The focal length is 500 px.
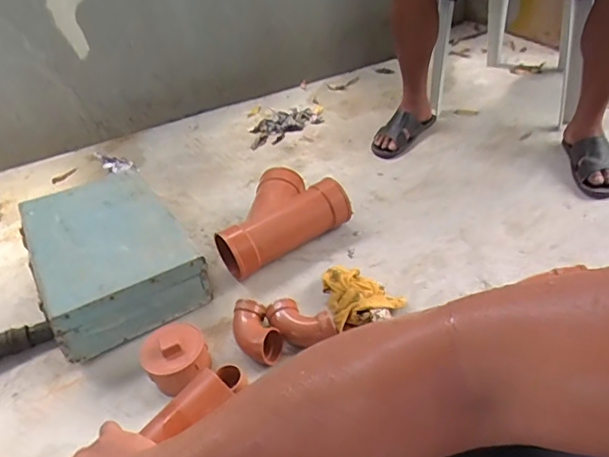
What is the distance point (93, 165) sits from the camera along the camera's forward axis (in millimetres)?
1540

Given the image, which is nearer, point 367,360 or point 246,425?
point 367,360

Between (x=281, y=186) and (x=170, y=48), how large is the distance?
881mm

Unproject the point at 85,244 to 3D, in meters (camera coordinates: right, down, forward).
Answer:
(-0.456, 0.034, 1.039)

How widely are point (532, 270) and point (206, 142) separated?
1.056m

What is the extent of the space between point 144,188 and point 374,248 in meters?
0.583

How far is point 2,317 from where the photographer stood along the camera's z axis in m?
1.066

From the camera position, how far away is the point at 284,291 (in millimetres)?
1018

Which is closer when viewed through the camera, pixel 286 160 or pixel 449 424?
pixel 449 424

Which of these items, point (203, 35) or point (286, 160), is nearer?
point (286, 160)

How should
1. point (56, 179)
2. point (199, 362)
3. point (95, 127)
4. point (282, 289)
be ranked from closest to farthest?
point (199, 362)
point (282, 289)
point (56, 179)
point (95, 127)

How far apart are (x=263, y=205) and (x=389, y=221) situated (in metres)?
0.285

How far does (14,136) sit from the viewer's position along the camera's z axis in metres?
1.778

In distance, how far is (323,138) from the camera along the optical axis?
4.882 feet

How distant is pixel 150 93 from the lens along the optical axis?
1844mm

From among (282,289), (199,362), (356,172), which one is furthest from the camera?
(356,172)

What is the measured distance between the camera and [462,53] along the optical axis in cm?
148.9

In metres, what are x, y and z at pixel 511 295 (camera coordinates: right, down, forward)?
(0.110, 0.036, 0.265)

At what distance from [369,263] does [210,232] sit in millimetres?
413

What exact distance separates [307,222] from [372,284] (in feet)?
0.822

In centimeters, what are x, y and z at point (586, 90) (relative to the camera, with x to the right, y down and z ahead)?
(46.3, -22.7, 82.2)

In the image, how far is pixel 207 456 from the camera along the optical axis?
324mm

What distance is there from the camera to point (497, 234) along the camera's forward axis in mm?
1013
